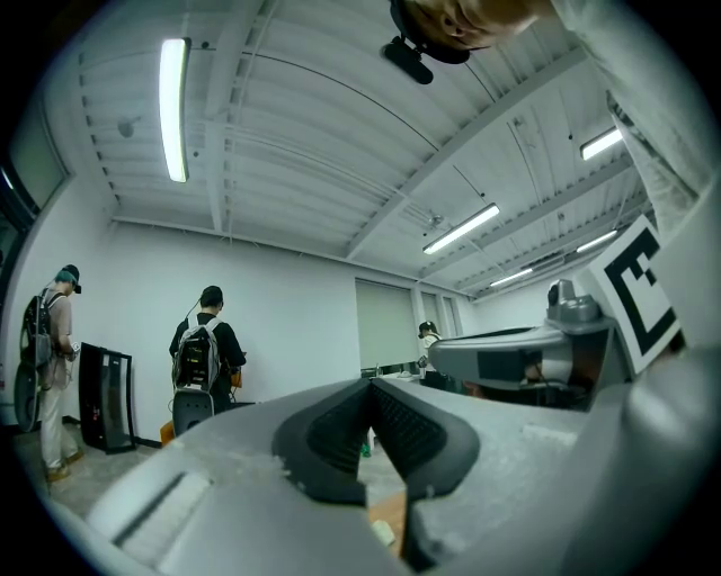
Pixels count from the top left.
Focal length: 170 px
[request] i need the depth for point column 464, row 167
(A) 0.88 metres
(B) 1.38 metres
[reply] B
[request] How much further from the lens than point column 254, row 263 is point column 430, row 299?
(A) 3.20 metres
(B) 1.97 metres
(C) 5.20 metres
[reply] B
[request] Find the distance between point column 219, row 222 and the camera.
(A) 2.34 metres
(B) 1.56 metres
[reply] B
[request] Report the depth value at point column 263, row 232.
(A) 2.03 metres
(B) 1.19 metres
[reply] A
[request] Tell me the distance from the viewpoint to point column 385, row 263.
(A) 3.15 metres
(B) 5.30 metres
[reply] A
[request] what is distance of point column 506, row 224 to the camera
(A) 2.19 metres
(B) 1.13 metres
(C) 4.25 metres
[reply] A
